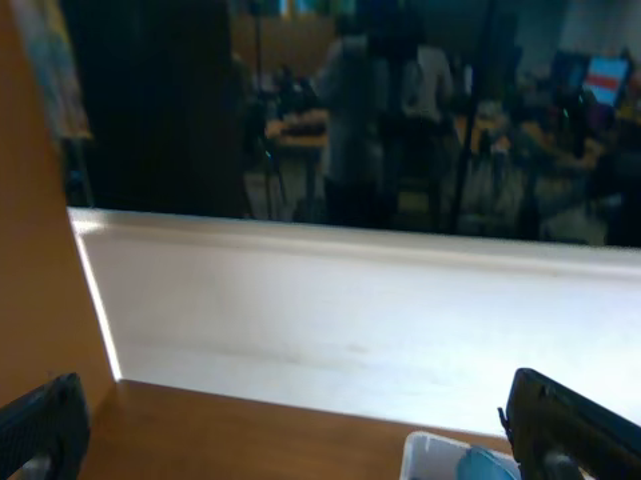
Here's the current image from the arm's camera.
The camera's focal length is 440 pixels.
The spot at (267, 34) is at a depth of 74.4cm.
In this image, the depth of the spot at (246, 367) is roughly 87.0cm.
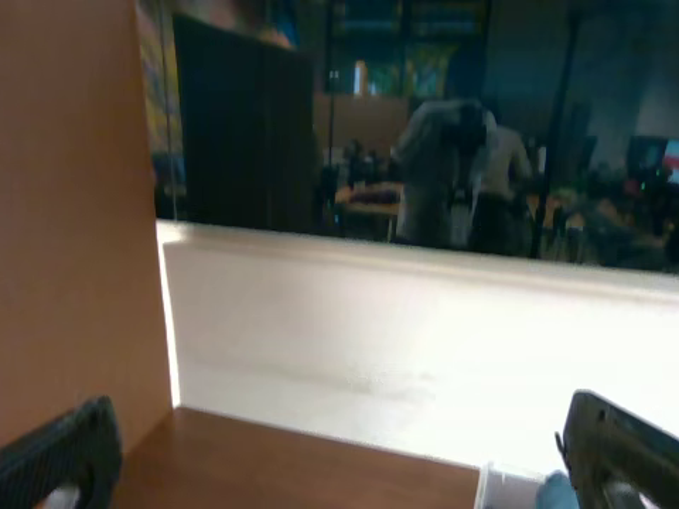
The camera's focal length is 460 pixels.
The spot at (303, 160) is at a depth of 102.5cm.
In this image, the depth of the spot at (259, 180) is roughly 99.1cm.
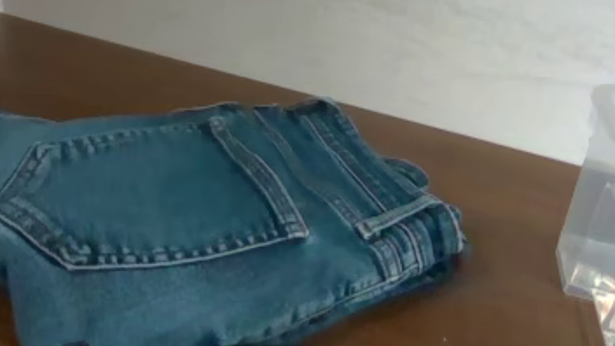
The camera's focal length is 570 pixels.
The spot at (60, 16) is at a depth of 70.6cm.
In this image, the depth of the spot at (69, 303) is roughly 27.3cm.
